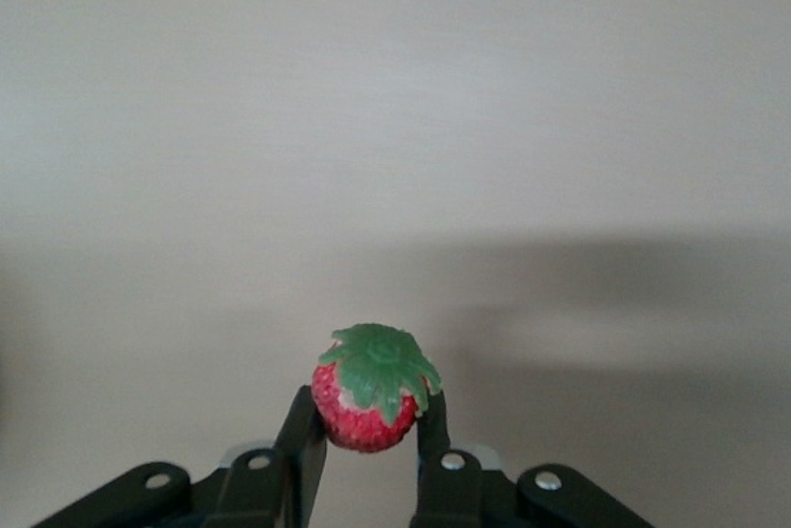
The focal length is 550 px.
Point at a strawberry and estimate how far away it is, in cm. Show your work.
Location: (372, 383)
Opposite edges: (353, 327), (397, 442)
Span in the image = √((397 − 353)² + (442 − 327)²) = 123 px
Actual span ≈ 3.2 cm
Depth = focal length × actual span ÷ span in the image = 550 × 3.2 ÷ 123 = 14.3 cm
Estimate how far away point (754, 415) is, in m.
0.215
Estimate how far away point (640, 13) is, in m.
0.214
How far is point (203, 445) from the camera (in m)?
0.262
